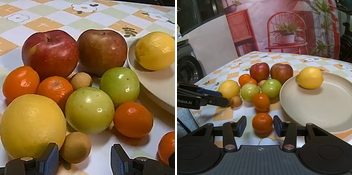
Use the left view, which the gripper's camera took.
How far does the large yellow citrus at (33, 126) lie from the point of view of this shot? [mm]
roughly 166 mm

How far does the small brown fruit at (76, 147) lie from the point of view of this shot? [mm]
roughly 193 mm

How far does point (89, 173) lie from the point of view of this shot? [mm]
roughly 199 mm

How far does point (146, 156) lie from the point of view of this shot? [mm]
roughly 222 mm

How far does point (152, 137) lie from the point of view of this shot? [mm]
roughly 241 mm

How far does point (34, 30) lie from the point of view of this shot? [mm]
roughly 389 mm

